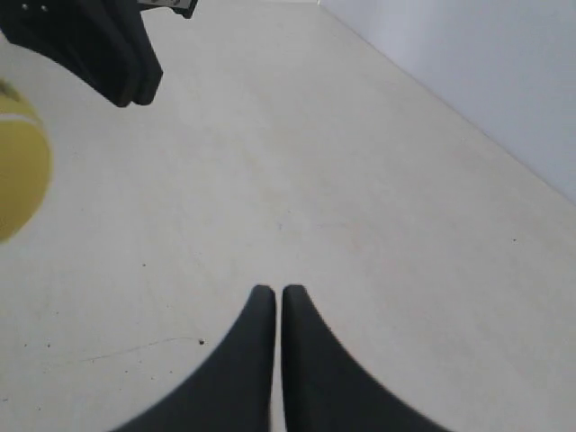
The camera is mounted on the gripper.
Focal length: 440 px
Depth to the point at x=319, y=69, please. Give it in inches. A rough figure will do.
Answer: 29in.
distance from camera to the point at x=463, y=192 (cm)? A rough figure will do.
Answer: 54cm.
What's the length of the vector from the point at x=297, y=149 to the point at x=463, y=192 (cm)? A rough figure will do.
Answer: 21cm.
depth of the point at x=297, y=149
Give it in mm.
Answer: 537mm.
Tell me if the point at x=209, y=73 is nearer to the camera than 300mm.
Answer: No.
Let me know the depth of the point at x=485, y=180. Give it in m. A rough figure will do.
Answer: 0.57m.
